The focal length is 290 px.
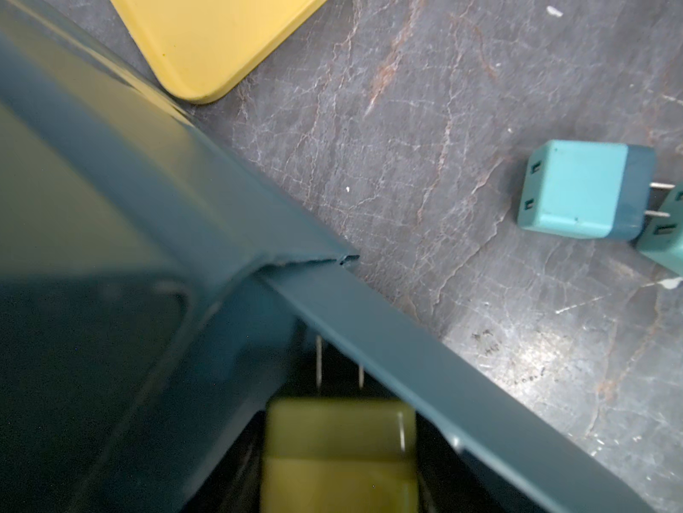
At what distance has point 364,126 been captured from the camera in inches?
7.07

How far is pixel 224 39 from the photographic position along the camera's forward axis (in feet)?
0.620

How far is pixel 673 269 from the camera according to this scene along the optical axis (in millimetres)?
148

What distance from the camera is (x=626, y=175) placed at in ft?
0.439

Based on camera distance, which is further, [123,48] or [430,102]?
[123,48]

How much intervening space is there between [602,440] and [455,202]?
0.149m

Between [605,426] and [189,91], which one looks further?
[189,91]

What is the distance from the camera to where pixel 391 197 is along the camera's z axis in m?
0.178

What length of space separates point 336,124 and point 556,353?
18.2cm

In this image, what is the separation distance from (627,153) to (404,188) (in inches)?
4.05

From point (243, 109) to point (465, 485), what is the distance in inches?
8.37

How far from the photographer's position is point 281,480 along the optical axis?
7.2 centimetres

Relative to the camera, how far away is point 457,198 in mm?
171

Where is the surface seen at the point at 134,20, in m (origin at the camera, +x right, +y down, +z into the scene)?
(-0.141, -0.151, 0.196)

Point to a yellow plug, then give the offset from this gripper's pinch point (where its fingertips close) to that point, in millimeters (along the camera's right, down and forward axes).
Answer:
(339,440), offset (0, -6, -20)

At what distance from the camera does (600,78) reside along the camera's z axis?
158 mm

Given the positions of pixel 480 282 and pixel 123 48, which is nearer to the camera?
pixel 480 282

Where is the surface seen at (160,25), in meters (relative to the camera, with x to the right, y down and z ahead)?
(-0.124, -0.148, 0.196)
